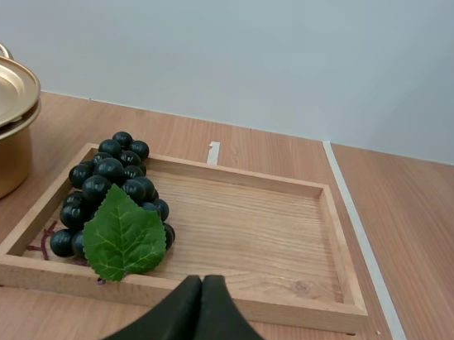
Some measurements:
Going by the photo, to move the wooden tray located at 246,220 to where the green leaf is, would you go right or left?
Left
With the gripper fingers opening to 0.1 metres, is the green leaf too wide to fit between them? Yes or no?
No
